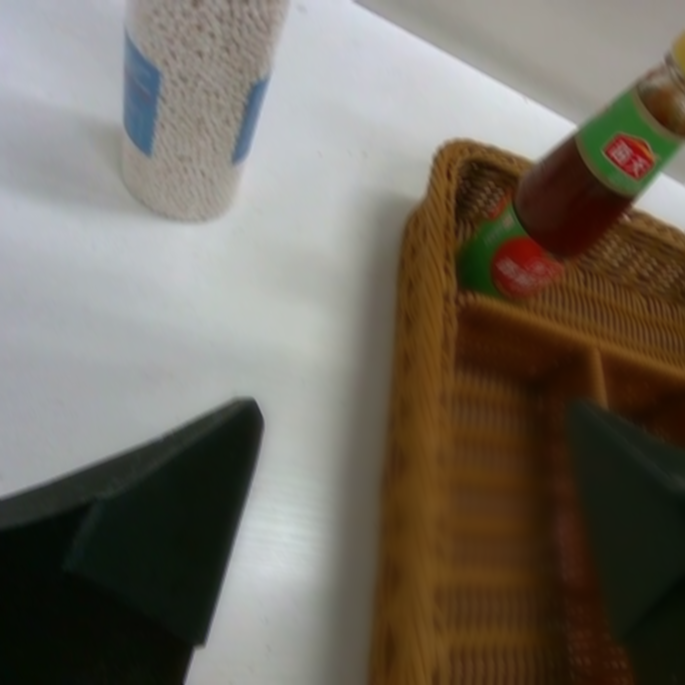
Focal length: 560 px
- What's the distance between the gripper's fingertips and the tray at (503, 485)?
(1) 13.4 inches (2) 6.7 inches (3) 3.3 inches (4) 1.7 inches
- (2)
